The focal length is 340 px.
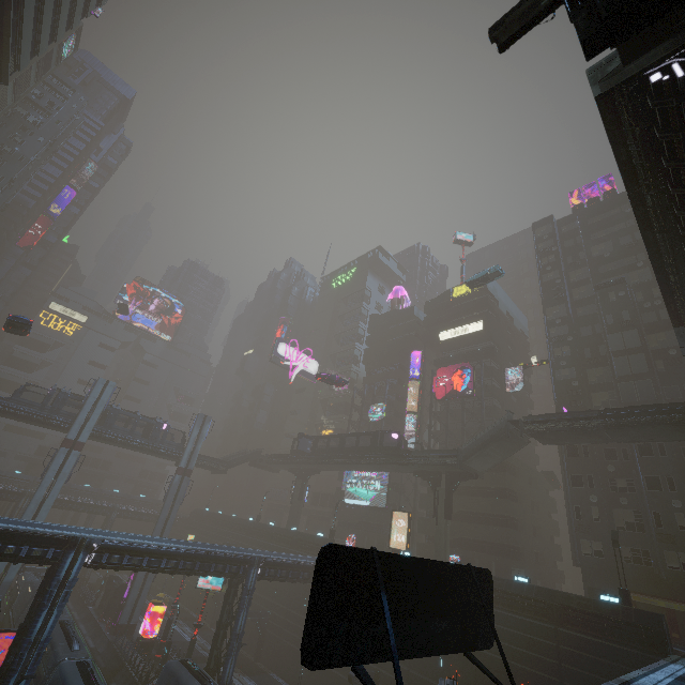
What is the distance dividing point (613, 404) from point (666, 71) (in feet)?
119

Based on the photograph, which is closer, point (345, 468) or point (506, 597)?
point (506, 597)

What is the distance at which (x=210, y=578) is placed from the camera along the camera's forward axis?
114ft

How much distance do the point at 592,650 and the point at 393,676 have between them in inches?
663

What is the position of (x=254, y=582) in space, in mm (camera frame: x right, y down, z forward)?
(-7650, 20817, 29672)

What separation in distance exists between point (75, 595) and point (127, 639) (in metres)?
23.4

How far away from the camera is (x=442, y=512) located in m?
36.8

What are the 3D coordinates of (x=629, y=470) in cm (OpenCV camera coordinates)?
(2829, 1259, 3372)

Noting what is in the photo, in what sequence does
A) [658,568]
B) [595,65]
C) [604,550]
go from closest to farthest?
1. [595,65]
2. [658,568]
3. [604,550]

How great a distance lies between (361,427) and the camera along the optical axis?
207ft

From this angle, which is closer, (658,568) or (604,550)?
(658,568)

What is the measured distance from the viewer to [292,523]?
52.7 meters

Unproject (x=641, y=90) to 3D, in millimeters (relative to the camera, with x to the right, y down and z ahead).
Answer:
(9669, -8147, 11070)

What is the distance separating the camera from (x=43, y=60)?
5544 centimetres

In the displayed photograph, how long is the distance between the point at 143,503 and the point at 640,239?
342ft

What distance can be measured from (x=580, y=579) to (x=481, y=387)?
50439 millimetres

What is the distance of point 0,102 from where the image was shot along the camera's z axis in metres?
51.8

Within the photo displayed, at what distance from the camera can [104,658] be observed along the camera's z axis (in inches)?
1432

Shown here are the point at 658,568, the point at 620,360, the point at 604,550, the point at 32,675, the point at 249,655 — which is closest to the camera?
the point at 32,675

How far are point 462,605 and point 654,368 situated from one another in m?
38.9

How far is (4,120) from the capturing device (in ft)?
203

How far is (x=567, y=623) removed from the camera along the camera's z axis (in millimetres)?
24188

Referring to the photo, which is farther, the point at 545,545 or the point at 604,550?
the point at 545,545
